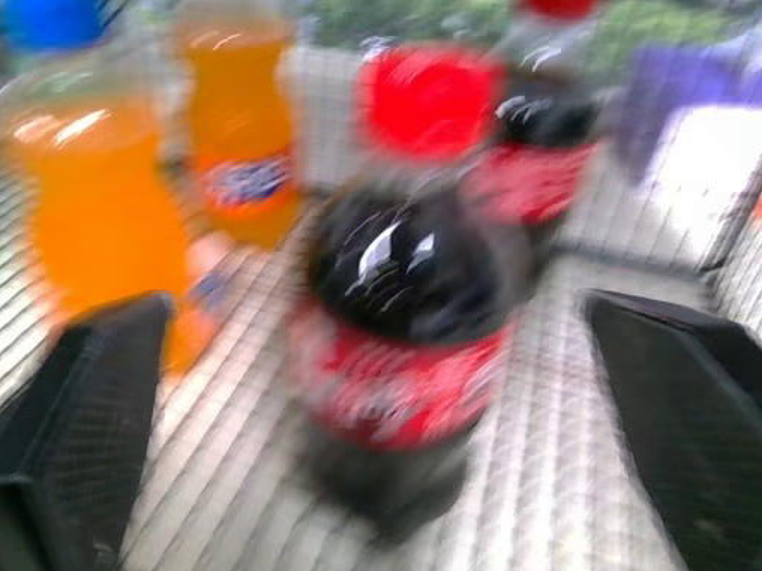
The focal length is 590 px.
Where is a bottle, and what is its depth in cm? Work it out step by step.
Pixel: (396, 328)
Edges: (306, 265), (509, 313)
Apparent size = √((509 − 306)² + (313 − 265)²) = 209 px
Actual size ≈ 5.7 cm
Distance from the camera = focal length × actual size ÷ apparent size = 590 × 5.7 ÷ 209 = 16.1 cm
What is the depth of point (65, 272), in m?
0.21
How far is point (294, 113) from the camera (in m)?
0.33
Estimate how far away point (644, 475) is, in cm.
8.3
